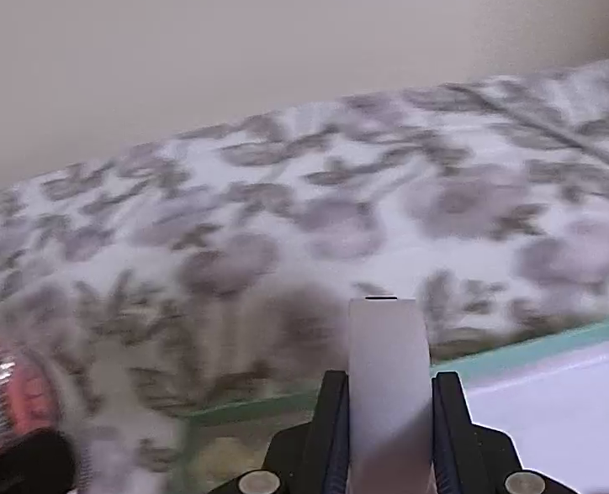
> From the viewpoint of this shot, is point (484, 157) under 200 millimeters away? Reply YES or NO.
NO.
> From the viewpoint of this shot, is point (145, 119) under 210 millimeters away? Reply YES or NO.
NO.
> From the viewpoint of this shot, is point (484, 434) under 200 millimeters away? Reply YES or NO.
YES.
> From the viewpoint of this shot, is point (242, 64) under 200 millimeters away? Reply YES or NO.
NO.
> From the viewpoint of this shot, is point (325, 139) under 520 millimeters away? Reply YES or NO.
YES.
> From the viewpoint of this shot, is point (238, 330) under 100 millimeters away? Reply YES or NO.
NO.
